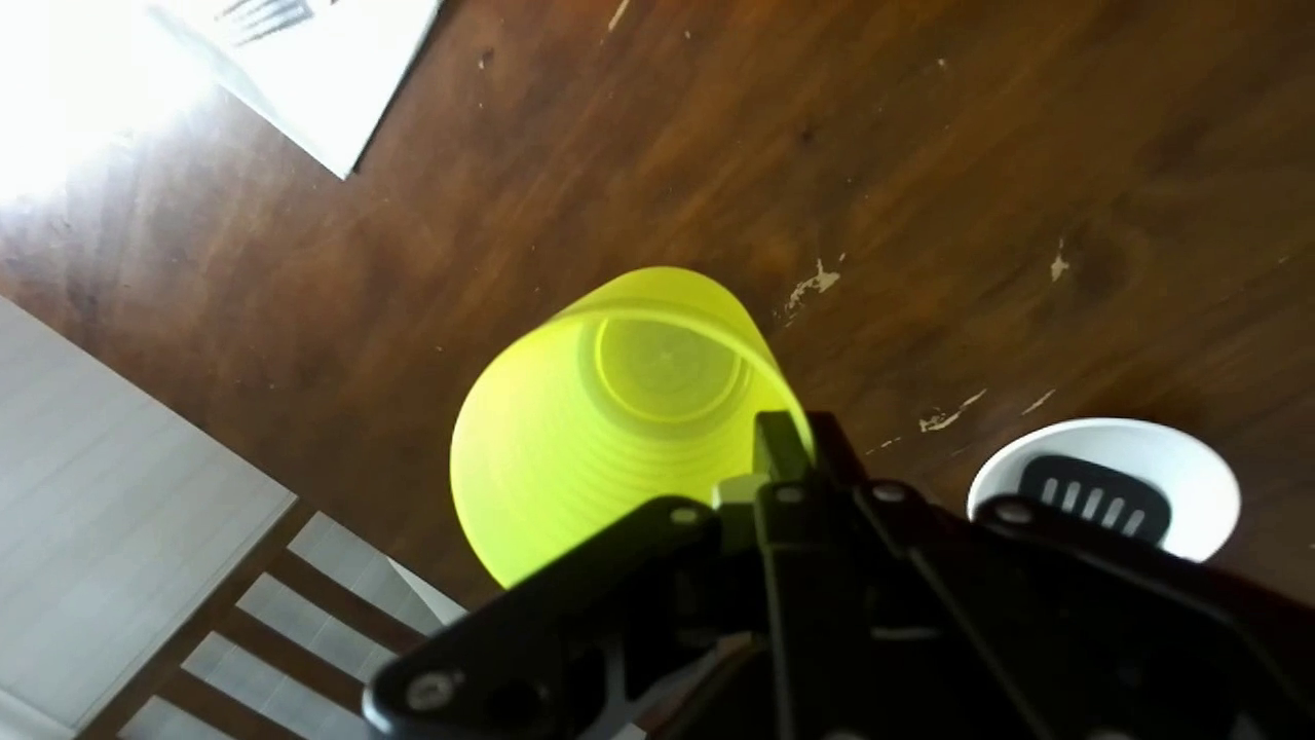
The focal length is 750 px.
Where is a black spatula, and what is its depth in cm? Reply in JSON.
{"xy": [1093, 491], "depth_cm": 44.3}
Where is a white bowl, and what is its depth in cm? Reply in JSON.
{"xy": [1148, 450], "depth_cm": 42.1}
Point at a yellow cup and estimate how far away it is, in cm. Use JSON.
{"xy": [604, 422], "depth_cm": 22.4}
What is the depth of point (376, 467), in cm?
63.9
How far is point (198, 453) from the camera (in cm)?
126.2
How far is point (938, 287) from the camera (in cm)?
41.0
